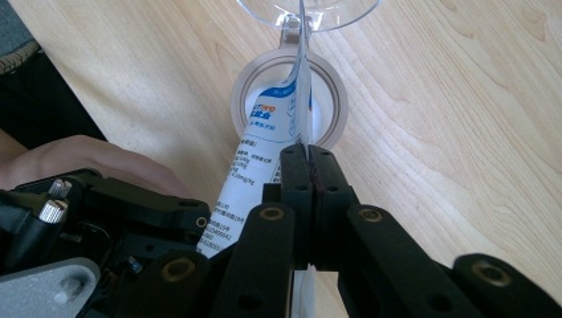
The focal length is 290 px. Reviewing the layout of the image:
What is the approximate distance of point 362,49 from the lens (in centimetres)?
28.7

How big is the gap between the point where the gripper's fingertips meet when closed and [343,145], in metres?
0.18

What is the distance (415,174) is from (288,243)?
0.872ft

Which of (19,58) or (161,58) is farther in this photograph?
(19,58)

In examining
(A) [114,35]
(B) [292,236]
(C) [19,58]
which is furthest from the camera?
(C) [19,58]

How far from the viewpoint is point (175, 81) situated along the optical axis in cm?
27.8

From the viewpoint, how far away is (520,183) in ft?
0.98

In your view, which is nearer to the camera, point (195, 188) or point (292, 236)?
point (292, 236)

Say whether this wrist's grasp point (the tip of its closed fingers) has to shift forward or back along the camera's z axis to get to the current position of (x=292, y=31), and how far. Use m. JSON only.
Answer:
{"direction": "forward", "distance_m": 0.070}

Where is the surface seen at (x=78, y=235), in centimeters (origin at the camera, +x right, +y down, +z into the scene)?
(-8.3, 3.2, 11.8)

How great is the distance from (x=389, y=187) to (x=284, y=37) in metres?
0.18

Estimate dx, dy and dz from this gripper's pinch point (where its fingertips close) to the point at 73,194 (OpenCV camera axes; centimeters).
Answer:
(-9.2, 0.8, 0.3)

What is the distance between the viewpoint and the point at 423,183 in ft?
0.96

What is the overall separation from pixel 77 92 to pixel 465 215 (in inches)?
15.99

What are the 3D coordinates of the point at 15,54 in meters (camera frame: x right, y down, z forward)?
(-0.280, -0.110, 0.302)

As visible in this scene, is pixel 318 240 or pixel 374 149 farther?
pixel 374 149

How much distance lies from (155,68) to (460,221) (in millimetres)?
342

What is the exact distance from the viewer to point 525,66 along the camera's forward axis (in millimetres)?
297

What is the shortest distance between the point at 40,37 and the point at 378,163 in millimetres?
349

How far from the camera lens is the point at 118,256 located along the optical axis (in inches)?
4.94

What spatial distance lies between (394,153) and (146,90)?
0.25m

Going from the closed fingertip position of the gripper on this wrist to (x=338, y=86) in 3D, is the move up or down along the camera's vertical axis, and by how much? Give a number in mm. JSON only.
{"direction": "up", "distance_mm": 55}

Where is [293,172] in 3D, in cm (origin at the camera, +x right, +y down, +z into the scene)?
(0.4, 0.5, 9.4)

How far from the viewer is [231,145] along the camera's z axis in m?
0.28

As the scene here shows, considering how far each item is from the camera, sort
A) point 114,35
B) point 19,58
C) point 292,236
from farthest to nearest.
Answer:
point 19,58, point 114,35, point 292,236

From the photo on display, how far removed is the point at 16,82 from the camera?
0.31 m

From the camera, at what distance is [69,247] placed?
0.12 meters
